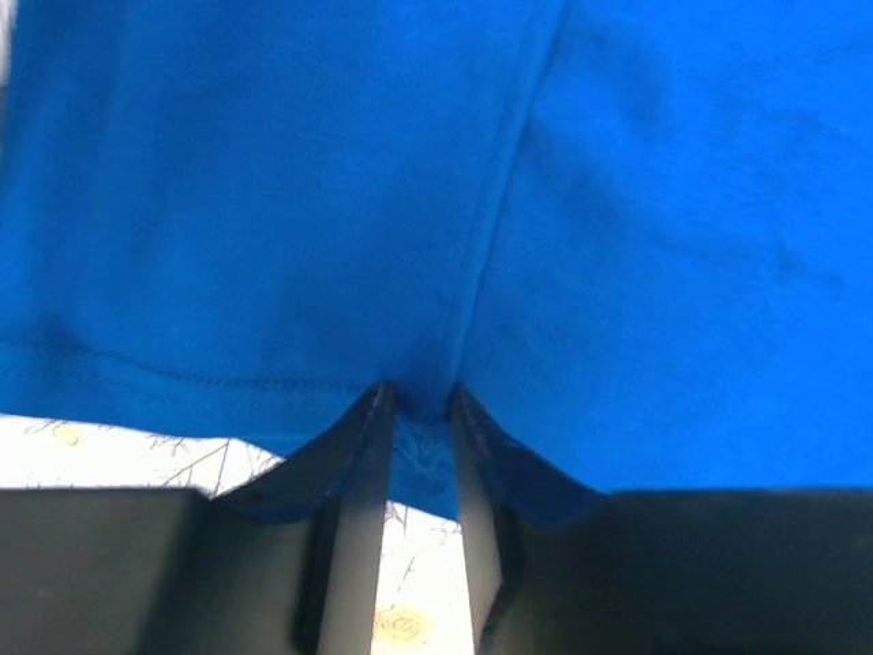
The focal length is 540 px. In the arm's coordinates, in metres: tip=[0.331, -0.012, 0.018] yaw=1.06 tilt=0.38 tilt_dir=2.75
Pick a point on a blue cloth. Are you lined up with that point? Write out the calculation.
Blue cloth: pixel (589, 210)
Spot straight below the gripper: (420, 397)
Offset right in the image ≈ 0.039 m
Offset up in the image ≈ 0.053 m
Image right, in the arm's axes = (cos(yaw), sin(yaw)) = (cos(1.06), sin(1.06)) = (0.489, 0.872)
Image up, in the arm's axes = (-sin(yaw), cos(yaw)) = (-0.872, 0.489)
Move = offset right × image right + offset up × image up = 0.039 × (0.489, 0.872) + 0.053 × (-0.872, 0.489) = (-0.027, 0.060) m
Target = tip + move = (0.331, -0.012) + (-0.027, 0.060) = (0.304, 0.048) m
Length of the move = √((-0.027)² + 0.060²) = 0.066 m
Lined up (within 0.02 m)? 0.066 ≥ 0.02, so no
